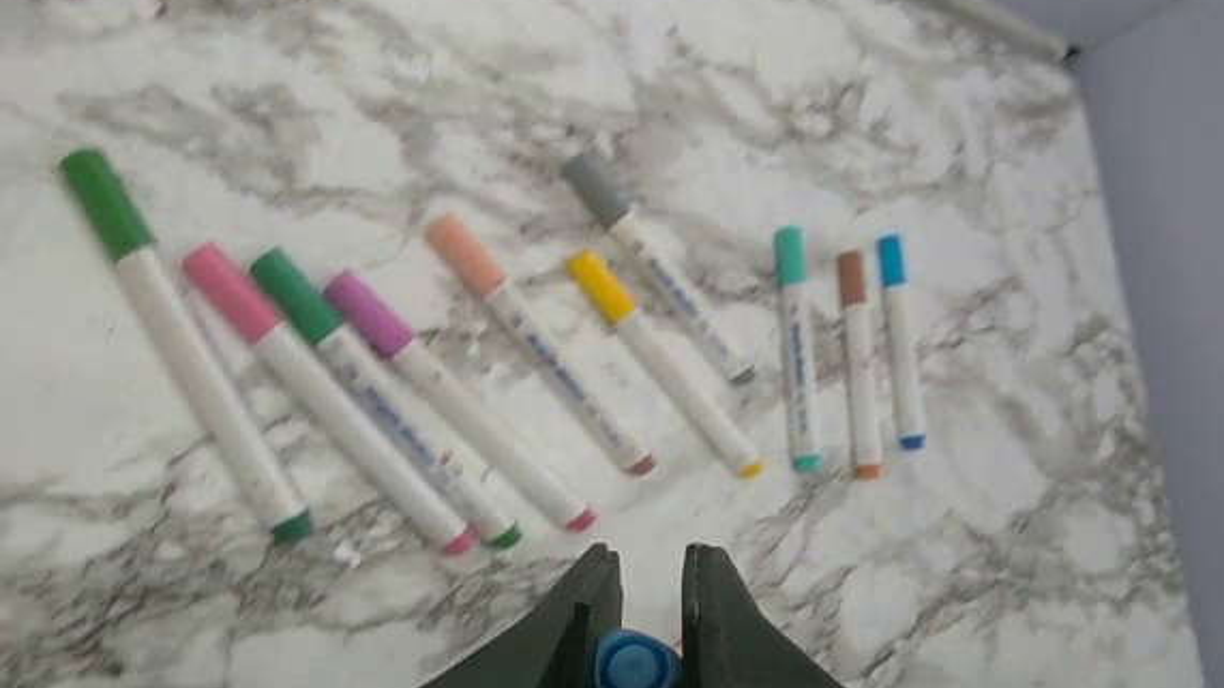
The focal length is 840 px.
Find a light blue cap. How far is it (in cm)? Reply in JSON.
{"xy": [794, 271], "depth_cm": 41.6}
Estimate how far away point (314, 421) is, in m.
0.267
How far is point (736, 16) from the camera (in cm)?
43.5
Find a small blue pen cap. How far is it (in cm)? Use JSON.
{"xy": [635, 667], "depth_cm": 11.0}
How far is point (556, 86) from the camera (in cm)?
35.1
